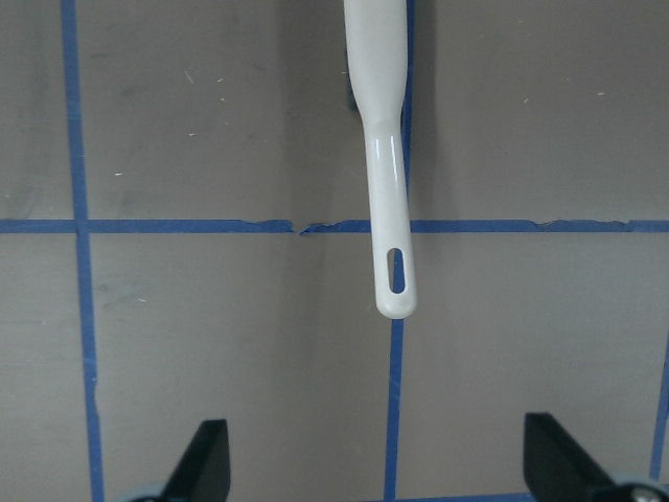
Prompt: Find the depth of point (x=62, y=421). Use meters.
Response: 0.38 m

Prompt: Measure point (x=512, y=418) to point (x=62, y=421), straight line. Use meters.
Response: 0.36 m

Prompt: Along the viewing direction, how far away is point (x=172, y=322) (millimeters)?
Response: 370 mm

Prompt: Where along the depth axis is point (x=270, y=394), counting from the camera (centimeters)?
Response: 39 cm

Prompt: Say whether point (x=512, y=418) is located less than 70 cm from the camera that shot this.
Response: yes

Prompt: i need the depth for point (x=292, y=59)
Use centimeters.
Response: 35 cm

